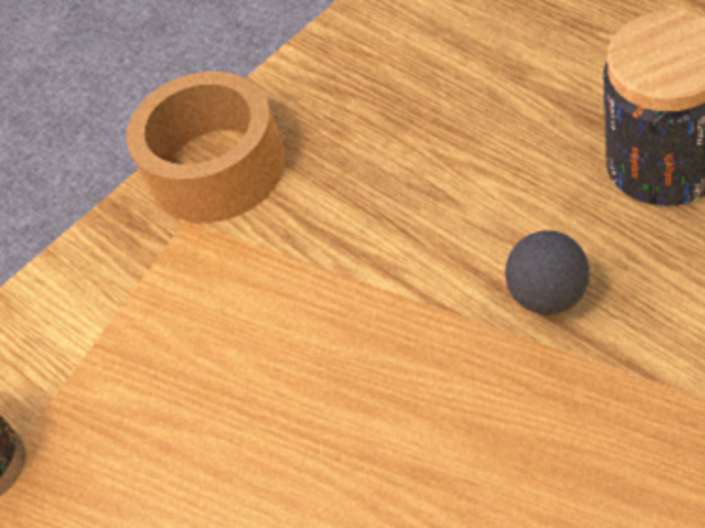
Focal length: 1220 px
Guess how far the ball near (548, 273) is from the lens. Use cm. Around 74.9 cm.
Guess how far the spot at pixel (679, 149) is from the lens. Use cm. Around 77.0 cm.
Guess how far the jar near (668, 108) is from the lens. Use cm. Around 74.6 cm.
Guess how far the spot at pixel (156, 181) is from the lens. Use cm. Around 86.8 cm.
